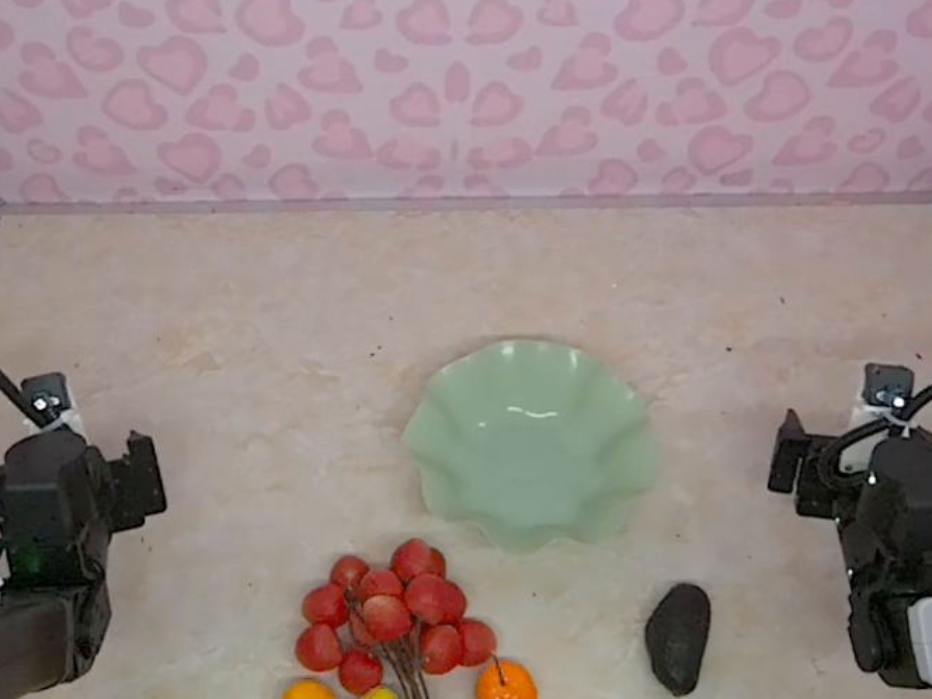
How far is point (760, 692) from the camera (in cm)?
87.1
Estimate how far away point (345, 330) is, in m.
1.125
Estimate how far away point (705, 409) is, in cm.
105.3
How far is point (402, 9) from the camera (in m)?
1.075
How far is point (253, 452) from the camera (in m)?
1.028
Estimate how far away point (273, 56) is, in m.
1.113
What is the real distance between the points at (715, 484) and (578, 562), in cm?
16.2
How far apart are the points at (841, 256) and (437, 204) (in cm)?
46.7
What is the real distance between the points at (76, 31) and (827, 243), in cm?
86.1
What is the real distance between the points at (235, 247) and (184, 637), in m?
0.462
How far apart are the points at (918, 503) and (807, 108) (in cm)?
59.4
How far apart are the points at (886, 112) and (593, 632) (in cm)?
68.0
